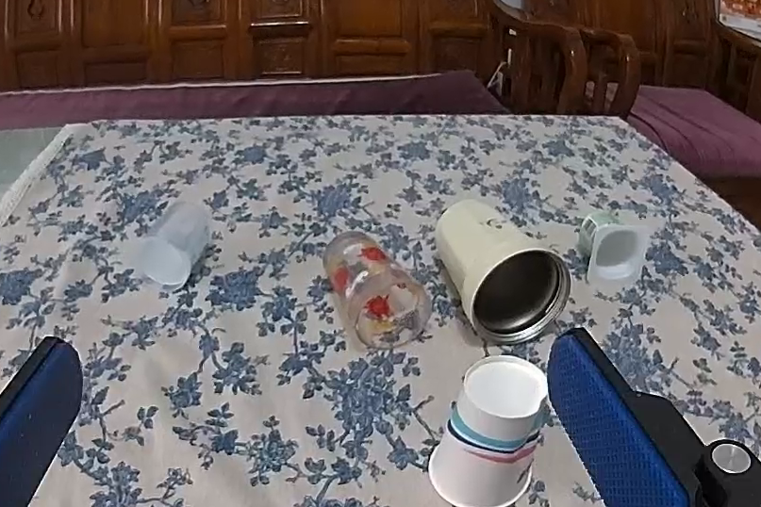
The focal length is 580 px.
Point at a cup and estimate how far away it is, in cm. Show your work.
Location: (178, 238)
Opposite edges: (151, 279), (202, 204)
Size in pixels = sqrt((202 - 151)**2 + (279 - 204)**2) = 91 px
Actual size ~ 9.0 cm
Depth = focal length * actual size / size in pixels = 580 * 9.0 / 91 = 57.4 cm
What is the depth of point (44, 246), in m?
0.593
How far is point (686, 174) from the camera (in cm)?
75.9
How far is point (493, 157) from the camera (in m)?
0.811
